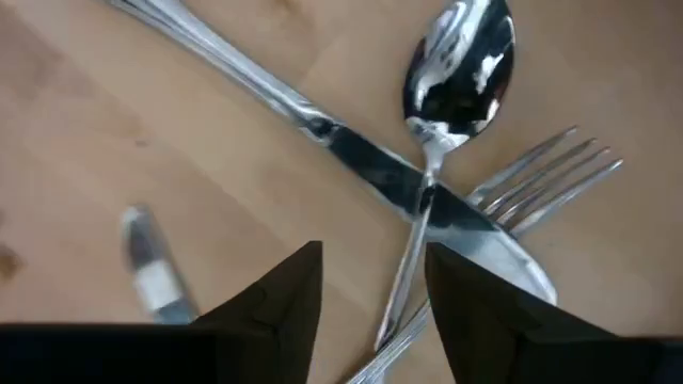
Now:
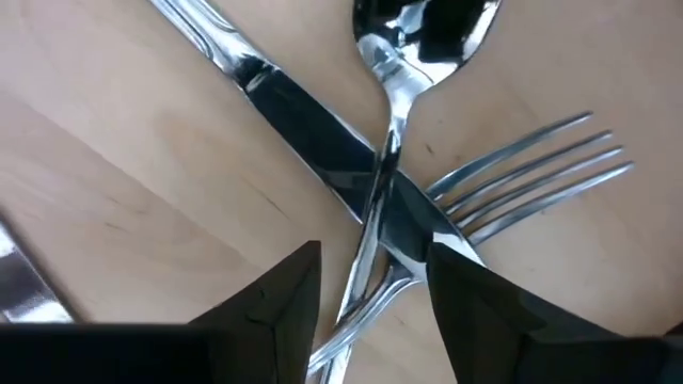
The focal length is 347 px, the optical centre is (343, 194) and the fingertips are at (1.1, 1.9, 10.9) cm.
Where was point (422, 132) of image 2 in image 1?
[455, 167]
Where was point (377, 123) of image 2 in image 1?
[420, 165]
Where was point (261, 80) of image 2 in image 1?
[332, 134]
